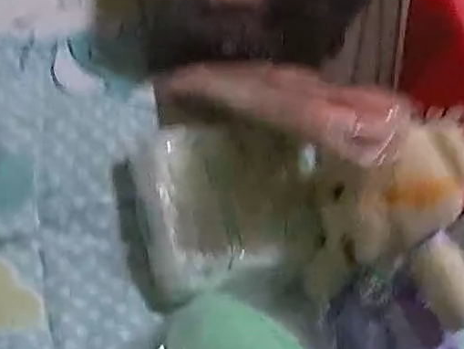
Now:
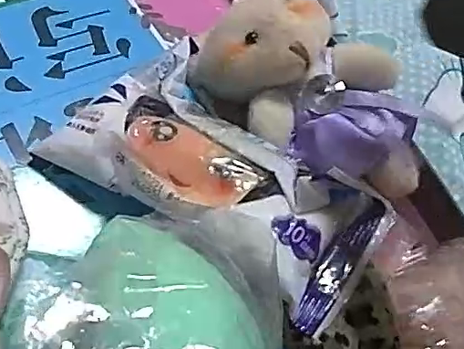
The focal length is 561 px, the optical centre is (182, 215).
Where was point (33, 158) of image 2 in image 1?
out of view
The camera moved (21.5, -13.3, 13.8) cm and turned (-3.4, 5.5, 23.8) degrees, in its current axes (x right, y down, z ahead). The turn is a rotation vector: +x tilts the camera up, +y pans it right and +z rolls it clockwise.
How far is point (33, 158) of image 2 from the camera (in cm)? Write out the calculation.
In image 1: out of view, so can't triangulate
Estimated depth ≈ 18.7 cm
